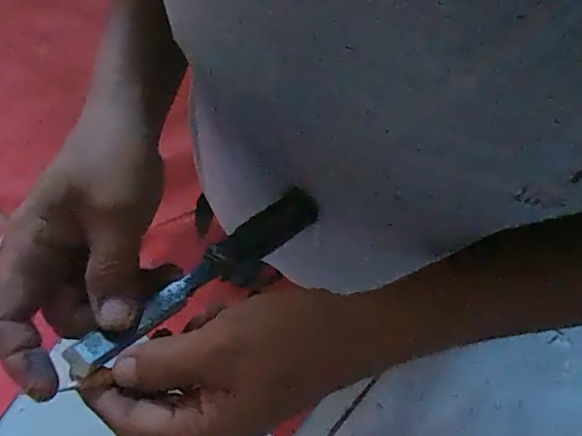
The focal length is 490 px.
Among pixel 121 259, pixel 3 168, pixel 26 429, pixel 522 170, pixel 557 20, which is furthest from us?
pixel 3 168

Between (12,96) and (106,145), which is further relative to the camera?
(12,96)

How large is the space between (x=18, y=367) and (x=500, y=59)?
0.834 feet

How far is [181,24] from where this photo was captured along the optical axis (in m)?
0.283

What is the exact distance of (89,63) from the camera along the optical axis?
1.659 metres

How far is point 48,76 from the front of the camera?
1.590 meters

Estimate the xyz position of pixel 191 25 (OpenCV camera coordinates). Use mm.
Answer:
(-56, -109, 276)

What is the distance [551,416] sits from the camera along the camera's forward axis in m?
0.559

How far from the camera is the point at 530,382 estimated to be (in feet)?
2.069

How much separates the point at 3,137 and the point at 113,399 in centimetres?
149.9

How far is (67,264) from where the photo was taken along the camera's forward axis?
270 mm

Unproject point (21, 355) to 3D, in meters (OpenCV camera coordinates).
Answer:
(-0.131, 0.067, 0.238)

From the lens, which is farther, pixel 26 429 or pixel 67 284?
pixel 26 429

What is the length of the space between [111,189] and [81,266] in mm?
55

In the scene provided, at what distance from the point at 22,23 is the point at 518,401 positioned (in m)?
1.779

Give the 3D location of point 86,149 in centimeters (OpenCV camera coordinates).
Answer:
(-11.2, -3.8, 26.9)

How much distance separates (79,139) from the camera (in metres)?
0.275

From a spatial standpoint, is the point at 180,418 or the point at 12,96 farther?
the point at 12,96

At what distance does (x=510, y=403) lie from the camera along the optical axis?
0.633m

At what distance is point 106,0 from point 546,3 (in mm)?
2008

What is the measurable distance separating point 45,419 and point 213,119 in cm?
129.7

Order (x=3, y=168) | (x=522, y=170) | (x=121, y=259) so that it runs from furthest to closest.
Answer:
(x=3, y=168), (x=121, y=259), (x=522, y=170)

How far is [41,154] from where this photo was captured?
1.523 metres
